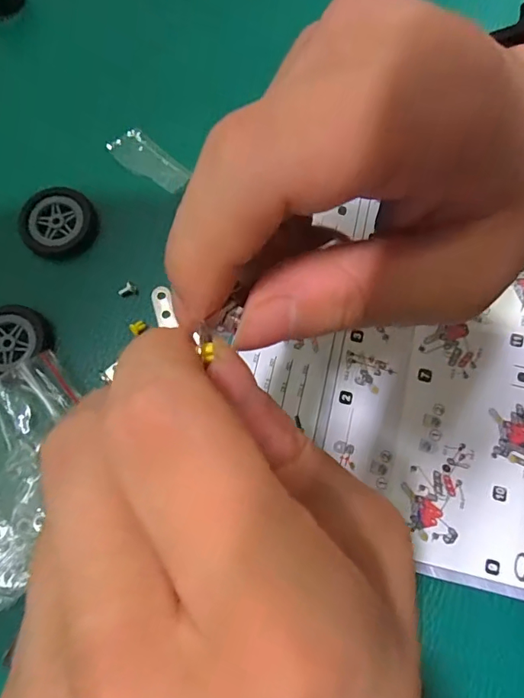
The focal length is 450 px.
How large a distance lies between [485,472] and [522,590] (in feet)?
0.159

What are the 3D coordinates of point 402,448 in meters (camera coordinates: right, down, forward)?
(0.064, 0.045, 0.207)

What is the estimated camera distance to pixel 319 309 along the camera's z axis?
0.111 meters

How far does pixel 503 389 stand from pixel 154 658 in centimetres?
19.7

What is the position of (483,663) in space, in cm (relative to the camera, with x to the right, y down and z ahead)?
(9.6, 13.6, 20.0)

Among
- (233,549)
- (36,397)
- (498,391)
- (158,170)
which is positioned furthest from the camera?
(158,170)

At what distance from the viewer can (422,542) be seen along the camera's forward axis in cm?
19.9

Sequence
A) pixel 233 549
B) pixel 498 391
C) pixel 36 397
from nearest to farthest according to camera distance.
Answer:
pixel 233 549 < pixel 36 397 < pixel 498 391

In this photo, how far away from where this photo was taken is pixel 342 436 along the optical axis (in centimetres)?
20.5

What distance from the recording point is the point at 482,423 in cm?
21.0

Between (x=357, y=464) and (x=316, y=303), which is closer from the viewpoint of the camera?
(x=316, y=303)

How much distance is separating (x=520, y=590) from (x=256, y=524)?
0.588 feet

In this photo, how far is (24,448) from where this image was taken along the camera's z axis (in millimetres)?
186

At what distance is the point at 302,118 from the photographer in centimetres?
8.0

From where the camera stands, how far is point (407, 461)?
20.6 cm

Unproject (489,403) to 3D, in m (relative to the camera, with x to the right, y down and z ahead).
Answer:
(0.105, 0.025, 0.212)

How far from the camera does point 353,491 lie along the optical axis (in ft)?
0.360

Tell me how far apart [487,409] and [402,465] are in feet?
0.158

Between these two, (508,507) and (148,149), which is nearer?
(508,507)

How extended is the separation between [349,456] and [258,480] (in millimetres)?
134

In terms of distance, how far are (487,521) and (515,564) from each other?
0.065ft

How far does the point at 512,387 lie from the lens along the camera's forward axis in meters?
0.214

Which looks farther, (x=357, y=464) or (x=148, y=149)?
(x=148, y=149)
